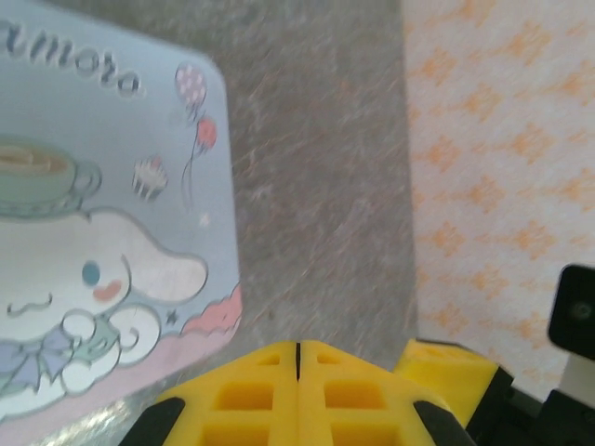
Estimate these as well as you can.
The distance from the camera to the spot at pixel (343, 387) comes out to 0.072 m.
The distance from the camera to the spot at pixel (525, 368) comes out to 0.573 m.
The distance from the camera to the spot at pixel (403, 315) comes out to 0.546 m.
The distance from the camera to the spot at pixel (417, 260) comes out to 0.653 m.
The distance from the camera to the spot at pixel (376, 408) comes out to 0.069 m.
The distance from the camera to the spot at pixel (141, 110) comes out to 0.132 m.
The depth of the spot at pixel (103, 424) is 0.195 m.
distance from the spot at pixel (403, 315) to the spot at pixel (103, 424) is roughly 0.442 m
